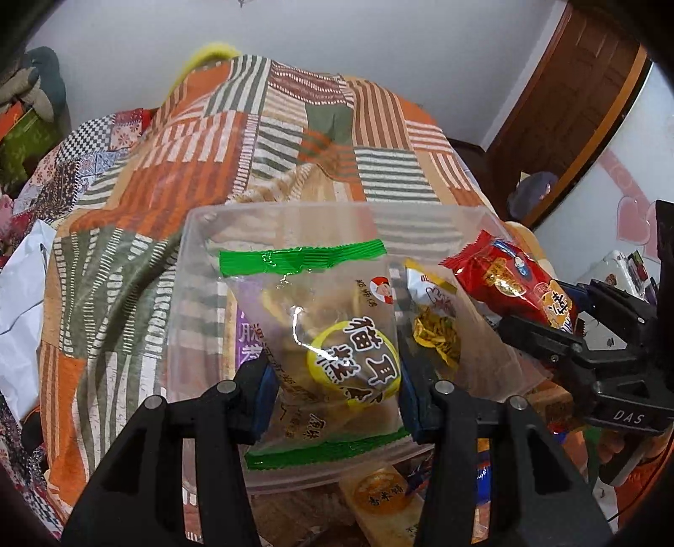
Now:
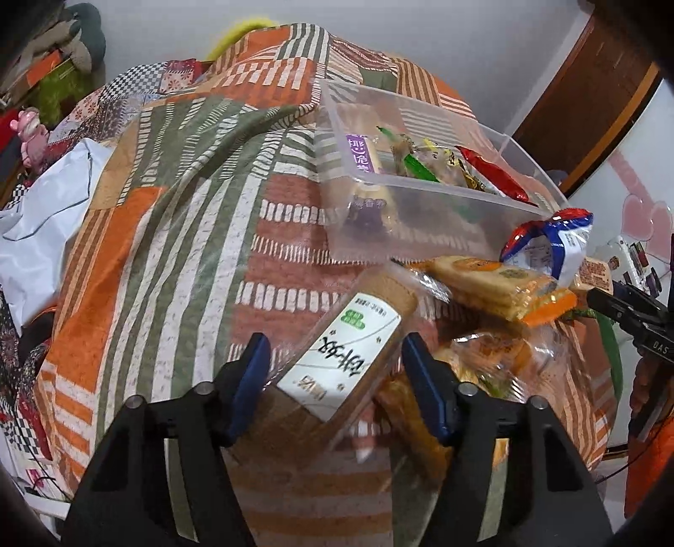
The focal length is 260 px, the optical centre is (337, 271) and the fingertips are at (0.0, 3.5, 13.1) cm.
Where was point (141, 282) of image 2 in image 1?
[94, 448]
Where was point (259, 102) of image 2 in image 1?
[159, 217]
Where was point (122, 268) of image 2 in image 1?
[76, 440]
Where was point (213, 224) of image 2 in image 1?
[125, 419]
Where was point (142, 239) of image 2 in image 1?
[80, 419]
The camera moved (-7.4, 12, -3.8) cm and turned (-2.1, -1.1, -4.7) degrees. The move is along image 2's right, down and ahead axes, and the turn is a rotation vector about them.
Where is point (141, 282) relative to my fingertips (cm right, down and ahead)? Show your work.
Same point in image 1: (94, 448)
Lens distortion: too large to triangulate
Depth: about 14.4 cm
Right of the camera: about -13.8 cm
Down from the camera: about 0.7 cm
Offset = (right, down, depth) - fingertips = (-13.8, 0.7, 14.4) - (0.0, 3.5, 13.1) = (-13.8, -2.8, 1.3) cm
Between the fingers? no
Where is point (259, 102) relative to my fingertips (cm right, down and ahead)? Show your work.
Same point in image 1: (159, 217)
Lens distortion: too large to triangulate
Depth: about 22.3 cm
Right of the camera: about -8.3 cm
Down from the camera: about -17.9 cm
Offset = (right, down, depth) - fingertips = (-8.3, -17.9, 22.3) - (0.0, 3.5, 13.1) = (-8.3, -21.4, 9.2) cm
Between the fingers? no
